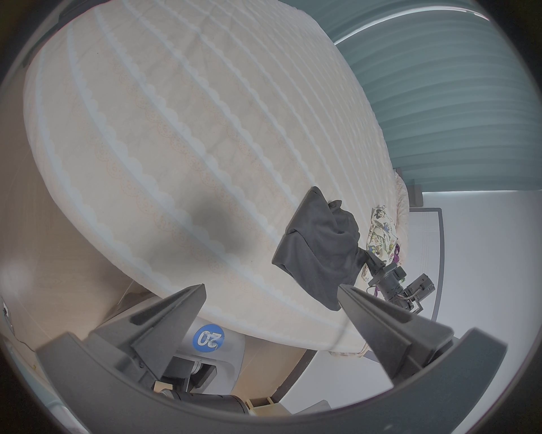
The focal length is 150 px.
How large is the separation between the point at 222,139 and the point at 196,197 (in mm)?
92

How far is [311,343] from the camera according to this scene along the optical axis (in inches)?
13.01

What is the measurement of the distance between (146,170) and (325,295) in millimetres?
418

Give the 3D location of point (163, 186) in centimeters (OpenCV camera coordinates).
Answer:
(-12.5, -3.6, 14.5)

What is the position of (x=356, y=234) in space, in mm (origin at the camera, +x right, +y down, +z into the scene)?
(242, 48, 376)

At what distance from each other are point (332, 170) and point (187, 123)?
340 millimetres

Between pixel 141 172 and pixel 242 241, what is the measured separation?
15.7cm

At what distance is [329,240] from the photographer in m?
0.292

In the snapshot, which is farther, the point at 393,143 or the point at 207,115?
the point at 393,143

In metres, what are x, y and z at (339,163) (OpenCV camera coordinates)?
(0.201, -0.156, 0.388)

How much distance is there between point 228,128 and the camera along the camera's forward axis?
0.636 feet

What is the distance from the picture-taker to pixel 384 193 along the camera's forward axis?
741 mm

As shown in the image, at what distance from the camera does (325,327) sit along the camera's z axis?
14.17 inches

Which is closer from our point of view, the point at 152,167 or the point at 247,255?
the point at 152,167

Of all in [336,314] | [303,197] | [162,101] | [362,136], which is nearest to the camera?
[162,101]

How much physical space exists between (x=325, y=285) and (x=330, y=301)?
0.244 feet

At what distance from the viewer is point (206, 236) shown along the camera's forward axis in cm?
17.6

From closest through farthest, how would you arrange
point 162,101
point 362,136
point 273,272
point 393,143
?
point 162,101, point 273,272, point 362,136, point 393,143

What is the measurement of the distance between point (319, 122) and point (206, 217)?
1.195ft

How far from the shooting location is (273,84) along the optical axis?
0.809ft

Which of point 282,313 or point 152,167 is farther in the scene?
point 282,313

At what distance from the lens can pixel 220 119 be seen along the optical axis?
185 mm

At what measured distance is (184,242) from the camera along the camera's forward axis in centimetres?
16.0
